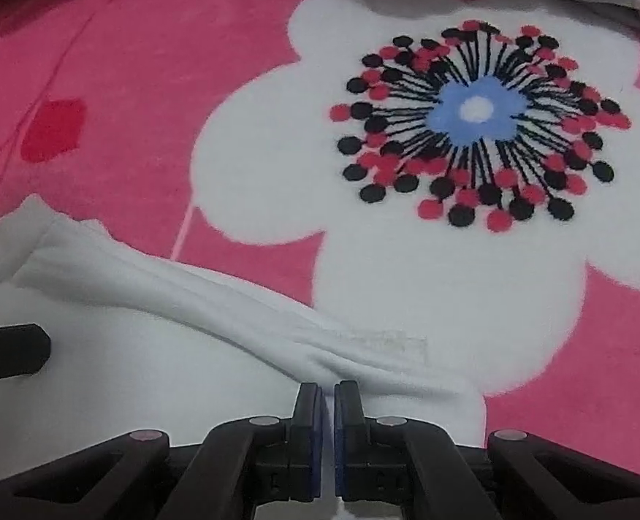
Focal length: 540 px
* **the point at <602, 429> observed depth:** 156 mm
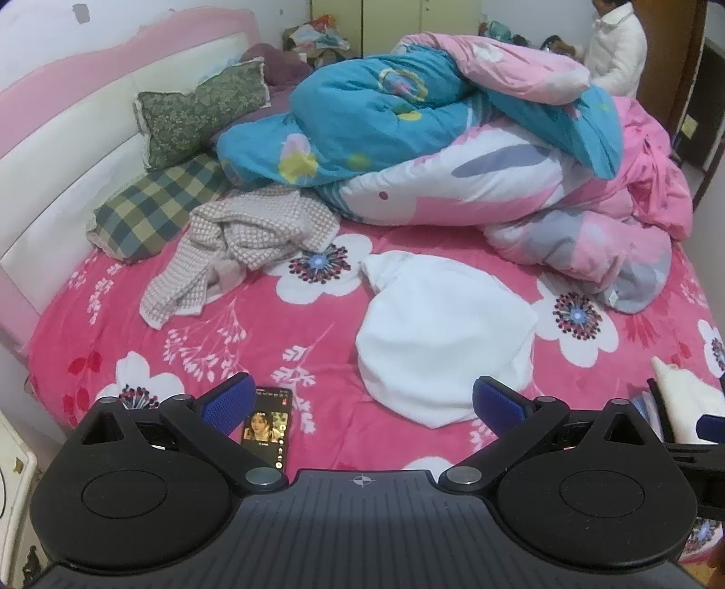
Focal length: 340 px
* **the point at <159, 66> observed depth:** 694 mm
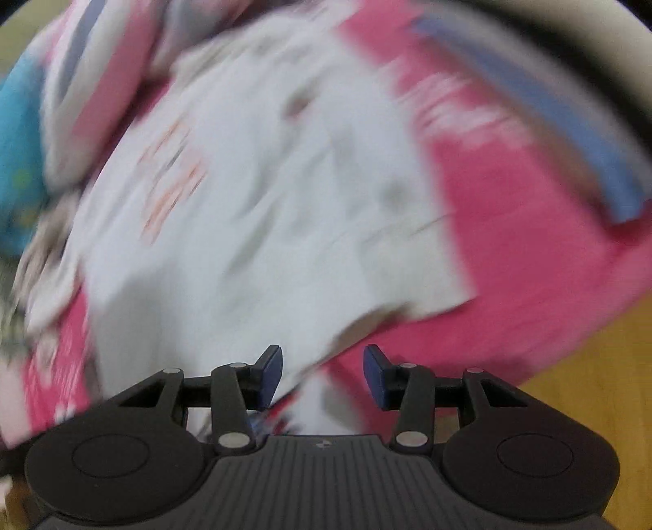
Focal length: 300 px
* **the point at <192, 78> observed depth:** 391 mm
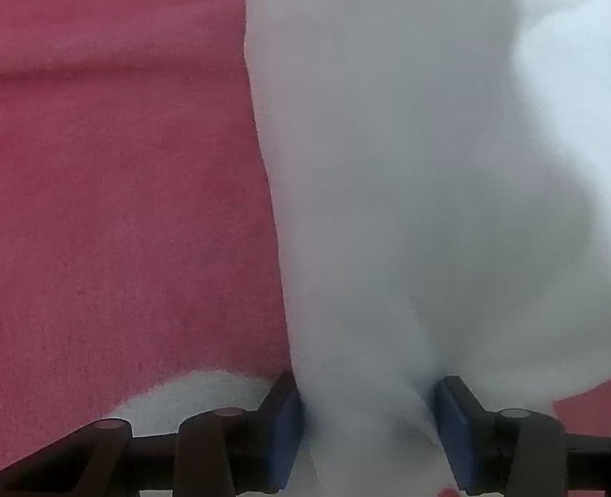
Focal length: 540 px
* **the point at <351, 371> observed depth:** 144 mm
